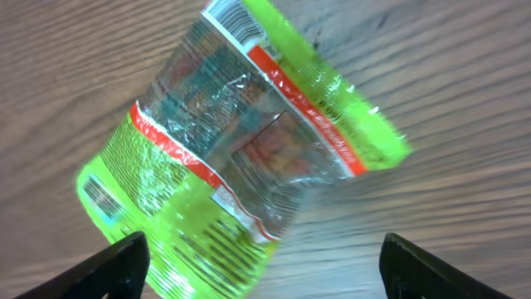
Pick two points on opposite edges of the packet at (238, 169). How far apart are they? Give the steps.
Actual size ≈ 13.4 cm
Endpoints: (155, 79), (289, 224)
Size in pixels = √((289 − 155)² + (224 − 79)²) = 197 px
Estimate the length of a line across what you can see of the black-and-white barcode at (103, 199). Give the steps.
Actual size ≈ 3.1 cm
Endpoints: (86, 181), (116, 214)
Size in pixels = √((116 − 86)² + (214 − 181)²) = 45 px
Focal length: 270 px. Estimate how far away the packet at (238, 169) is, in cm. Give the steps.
Depth = focal length × actual size ÷ size in pixels = 270 × 13.4 ÷ 197 = 18.4 cm
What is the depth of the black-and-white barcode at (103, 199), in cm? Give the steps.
Depth = focal length × actual size ÷ size in pixels = 270 × 3.1 ÷ 45 = 18.6 cm
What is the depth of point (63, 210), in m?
0.211
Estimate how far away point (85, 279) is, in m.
0.063
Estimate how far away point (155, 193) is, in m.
0.172
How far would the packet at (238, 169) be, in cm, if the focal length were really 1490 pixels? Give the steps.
Depth = focal length × actual size ÷ size in pixels = 1490 × 13.4 ÷ 197 = 101.4 cm
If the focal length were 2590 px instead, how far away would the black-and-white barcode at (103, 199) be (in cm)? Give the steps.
Depth = focal length × actual size ÷ size in pixels = 2590 × 3.1 ÷ 45 = 178.4 cm
